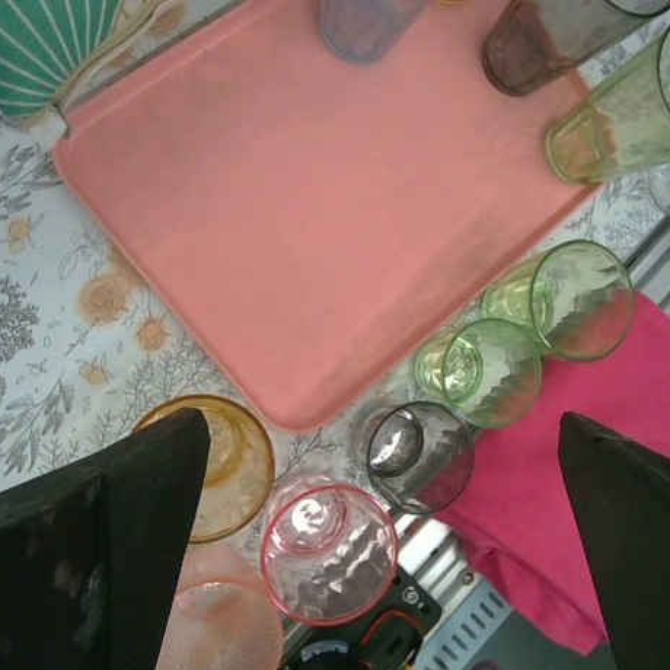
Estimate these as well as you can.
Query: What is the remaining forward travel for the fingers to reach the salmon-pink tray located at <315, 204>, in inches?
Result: 10.7 in
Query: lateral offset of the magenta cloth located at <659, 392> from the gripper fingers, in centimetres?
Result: 22.7 cm right
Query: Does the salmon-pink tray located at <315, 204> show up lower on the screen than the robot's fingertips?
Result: no
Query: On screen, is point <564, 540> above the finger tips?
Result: no
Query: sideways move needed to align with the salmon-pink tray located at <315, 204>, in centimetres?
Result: 5.0 cm left
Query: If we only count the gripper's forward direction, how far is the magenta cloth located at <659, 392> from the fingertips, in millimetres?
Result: 193 mm
